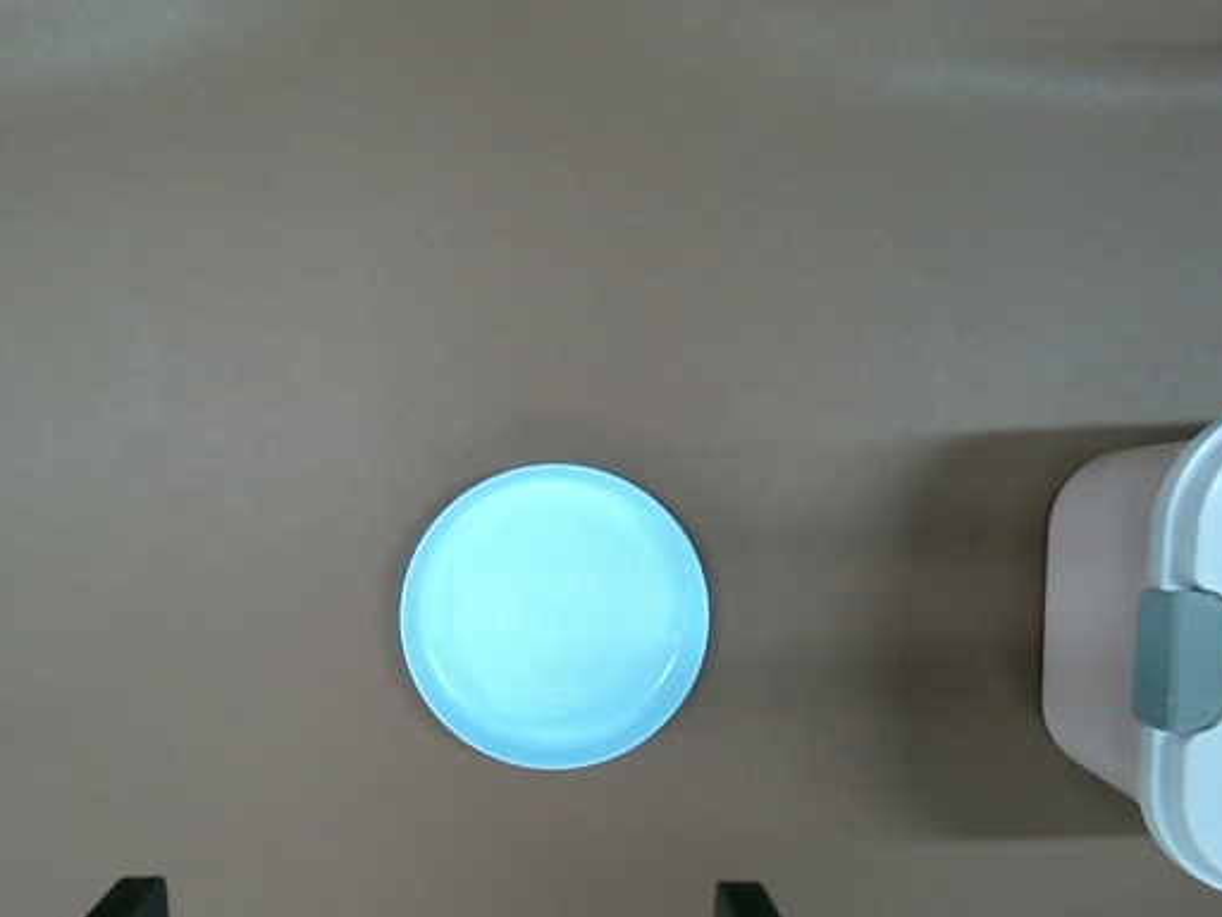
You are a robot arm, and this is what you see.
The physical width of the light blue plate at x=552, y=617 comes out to 0.188 meters.
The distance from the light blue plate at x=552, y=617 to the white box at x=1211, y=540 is 0.330 meters.
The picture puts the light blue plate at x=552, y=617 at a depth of 0.570 meters.
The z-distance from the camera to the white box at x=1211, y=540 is 0.410 meters.
